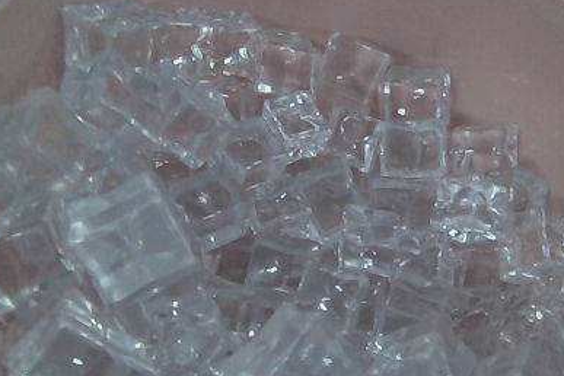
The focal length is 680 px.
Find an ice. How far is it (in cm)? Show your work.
Location: (123, 235)
Edge pixels: (69, 259), (176, 217)
Size in pixels = √((176 − 69)² + (259 − 217)²) = 115 px
True size ≈ 2.8 cm
Distance = focal length × true size ÷ size in pixels = 680 × 2.8 ÷ 115 = 16.6 cm
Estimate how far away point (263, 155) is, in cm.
22.1
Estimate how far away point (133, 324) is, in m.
0.166
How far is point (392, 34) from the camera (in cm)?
25.5
